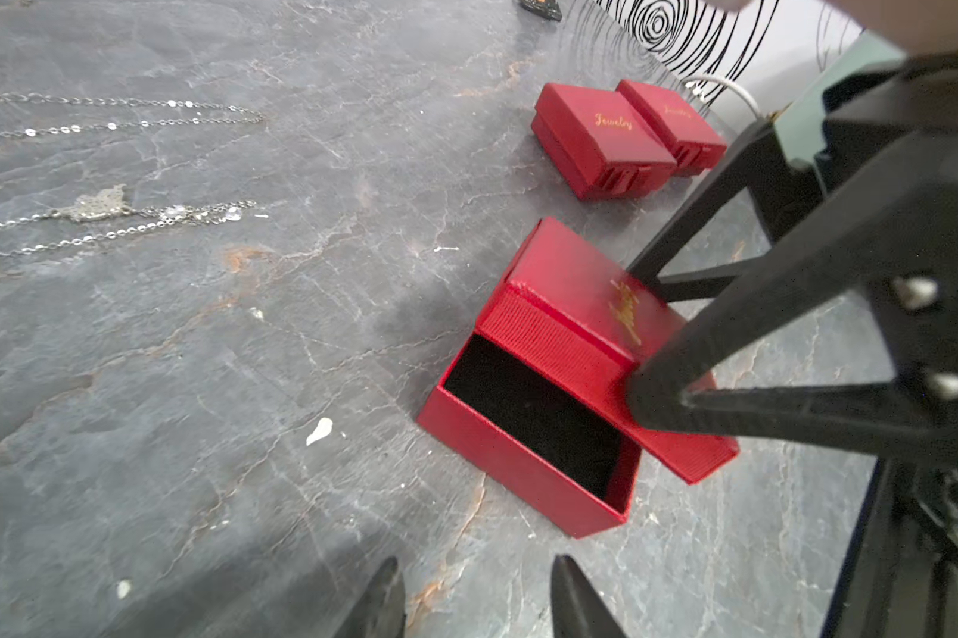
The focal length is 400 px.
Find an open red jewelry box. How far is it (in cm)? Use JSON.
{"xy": [502, 452], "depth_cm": 14.8}
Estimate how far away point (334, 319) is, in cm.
17.6
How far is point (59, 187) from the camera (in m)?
0.161
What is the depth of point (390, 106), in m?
0.273
